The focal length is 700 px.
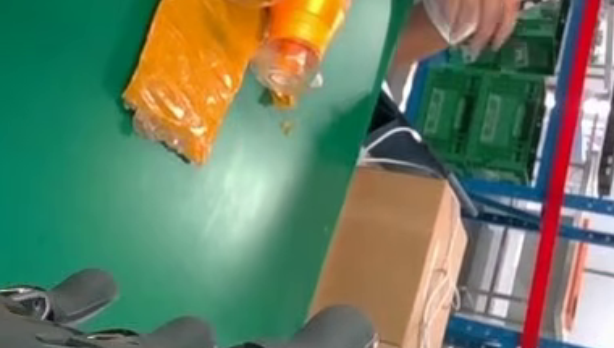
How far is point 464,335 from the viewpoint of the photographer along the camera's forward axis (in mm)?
2506

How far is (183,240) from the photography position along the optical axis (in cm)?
56.5

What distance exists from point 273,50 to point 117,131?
0.178m

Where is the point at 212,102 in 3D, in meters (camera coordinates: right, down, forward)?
(-0.078, -0.057, 0.556)

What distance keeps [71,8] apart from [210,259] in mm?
273

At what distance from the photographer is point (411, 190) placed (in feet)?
2.896

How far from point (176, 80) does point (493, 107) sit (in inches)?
90.81

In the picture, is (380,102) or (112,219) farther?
(380,102)

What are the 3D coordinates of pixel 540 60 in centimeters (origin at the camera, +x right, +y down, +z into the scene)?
(88.0, -43.8, 282.9)

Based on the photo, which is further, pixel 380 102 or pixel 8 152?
pixel 380 102

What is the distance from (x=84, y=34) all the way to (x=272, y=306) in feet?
1.317

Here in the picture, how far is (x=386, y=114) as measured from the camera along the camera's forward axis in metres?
0.925

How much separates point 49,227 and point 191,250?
17.2cm

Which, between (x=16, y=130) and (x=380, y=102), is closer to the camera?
(x=16, y=130)

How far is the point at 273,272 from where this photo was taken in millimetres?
727

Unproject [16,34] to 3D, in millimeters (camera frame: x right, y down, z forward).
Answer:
(-164, -79, 373)

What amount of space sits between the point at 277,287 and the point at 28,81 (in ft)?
1.367

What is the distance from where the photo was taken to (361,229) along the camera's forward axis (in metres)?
0.876

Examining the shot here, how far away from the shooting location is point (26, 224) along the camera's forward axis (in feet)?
1.317

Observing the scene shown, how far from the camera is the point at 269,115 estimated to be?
667mm

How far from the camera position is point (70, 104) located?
0.421m
